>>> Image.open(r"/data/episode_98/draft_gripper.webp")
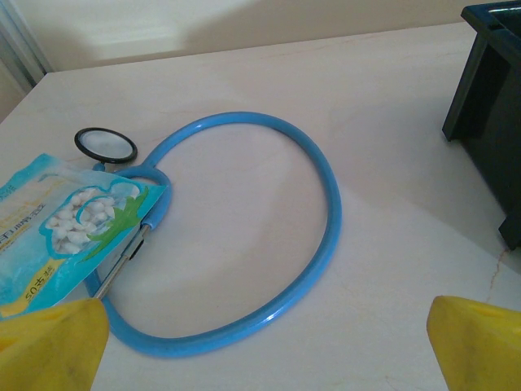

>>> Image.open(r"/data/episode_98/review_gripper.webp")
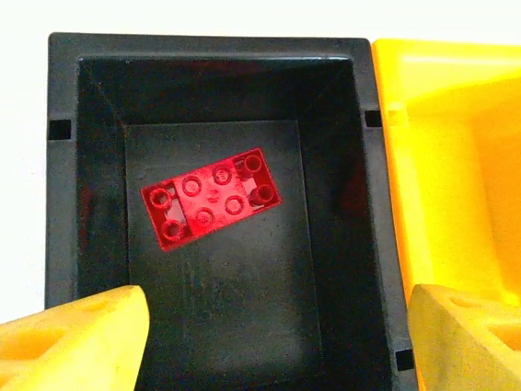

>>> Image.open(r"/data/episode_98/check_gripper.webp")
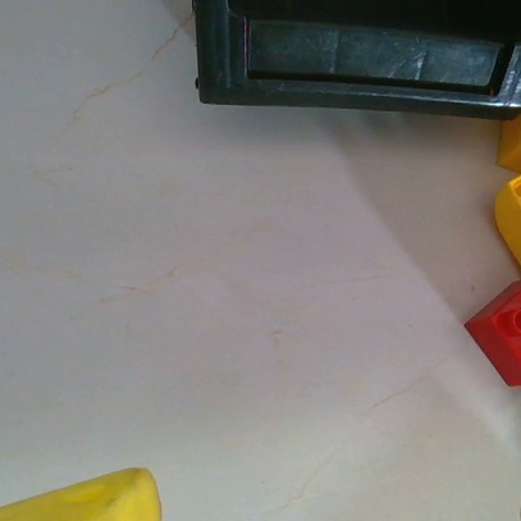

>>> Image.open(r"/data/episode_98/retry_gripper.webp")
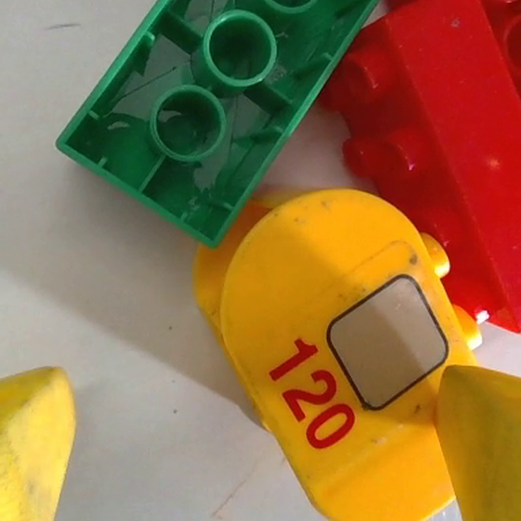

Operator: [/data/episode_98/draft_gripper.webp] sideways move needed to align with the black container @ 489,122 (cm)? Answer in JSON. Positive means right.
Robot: {"right_cm": 13.6}
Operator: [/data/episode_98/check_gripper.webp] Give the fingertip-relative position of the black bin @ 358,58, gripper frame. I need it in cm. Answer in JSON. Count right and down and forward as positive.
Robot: {"right_cm": 0.6, "down_cm": -7.4, "forward_cm": 11.7}
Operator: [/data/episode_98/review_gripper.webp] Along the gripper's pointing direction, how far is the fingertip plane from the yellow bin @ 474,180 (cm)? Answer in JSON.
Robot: {"estimate_cm": 13.8}
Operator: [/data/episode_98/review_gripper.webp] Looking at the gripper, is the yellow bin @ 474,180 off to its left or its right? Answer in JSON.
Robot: {"estimate": "right"}
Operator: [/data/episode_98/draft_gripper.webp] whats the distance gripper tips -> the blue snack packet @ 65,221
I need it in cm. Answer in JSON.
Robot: {"estimate_cm": 13.9}
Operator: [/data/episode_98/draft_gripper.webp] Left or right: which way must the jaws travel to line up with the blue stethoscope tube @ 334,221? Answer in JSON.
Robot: {"estimate": "right"}
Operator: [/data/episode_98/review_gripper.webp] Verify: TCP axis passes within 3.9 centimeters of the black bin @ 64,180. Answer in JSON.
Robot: {"estimate": false}
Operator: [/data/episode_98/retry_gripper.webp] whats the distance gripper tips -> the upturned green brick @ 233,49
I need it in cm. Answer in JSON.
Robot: {"estimate_cm": 6.5}
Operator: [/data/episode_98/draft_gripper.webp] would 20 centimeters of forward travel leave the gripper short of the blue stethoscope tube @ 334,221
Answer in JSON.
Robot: {"estimate": false}
